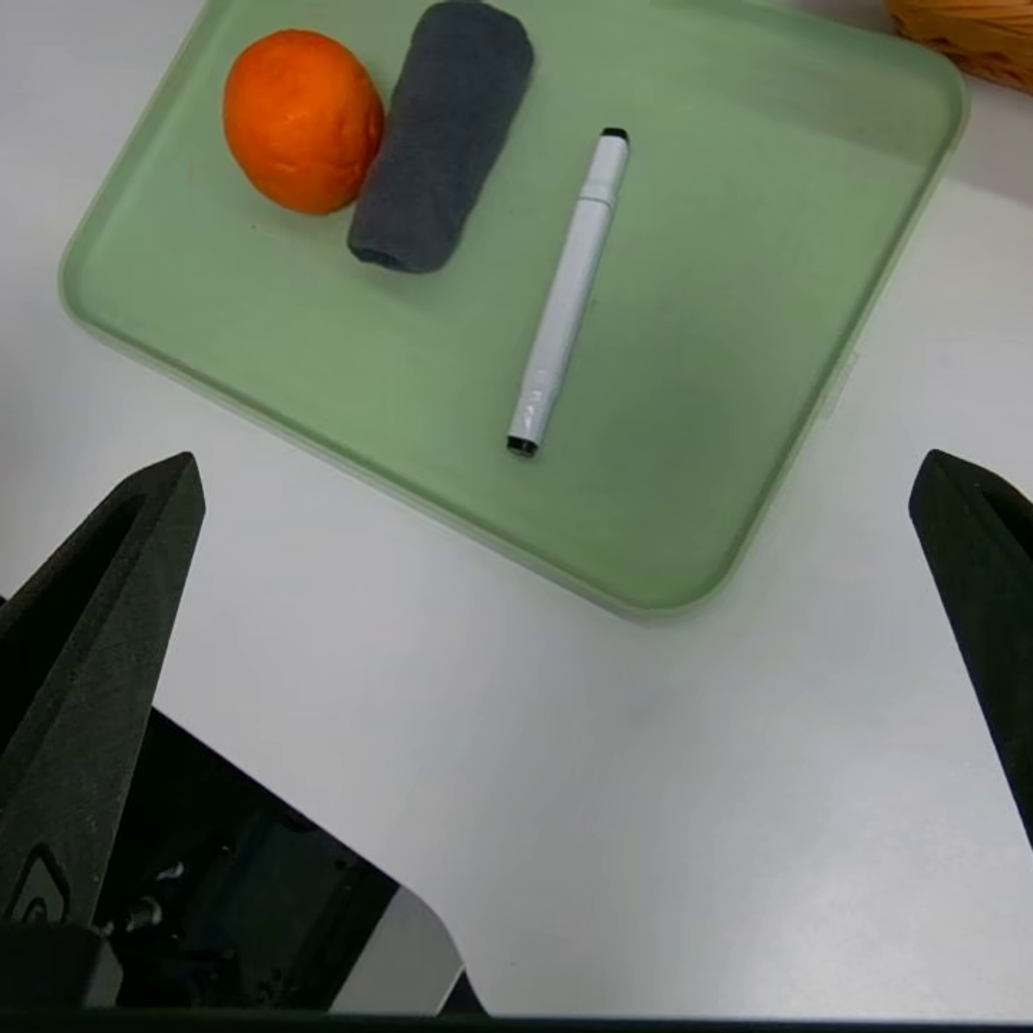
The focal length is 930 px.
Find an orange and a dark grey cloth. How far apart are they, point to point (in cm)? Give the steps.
Orange: at (303, 109), depth ≈ 39.6 cm
Dark grey cloth: at (469, 59), depth ≈ 40.2 cm
Gap across the image ≈ 7.5 cm
Depth gap = 40.2 - 39.6 = 0.6 cm
Straight-line distance = √(gap across the image² + depth gap²) = √(7.5² + 0.6²) = 7.5 cm
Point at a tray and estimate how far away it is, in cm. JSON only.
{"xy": [788, 112], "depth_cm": 40.6}
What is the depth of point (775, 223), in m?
0.398
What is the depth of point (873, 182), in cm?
39.0
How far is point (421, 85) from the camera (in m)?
0.403
